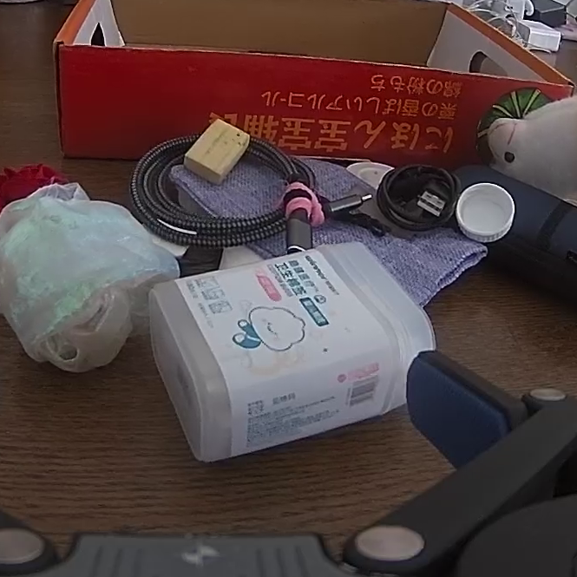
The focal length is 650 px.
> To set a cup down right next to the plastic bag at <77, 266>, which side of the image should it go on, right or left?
left
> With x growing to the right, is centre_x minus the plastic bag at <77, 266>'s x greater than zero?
yes
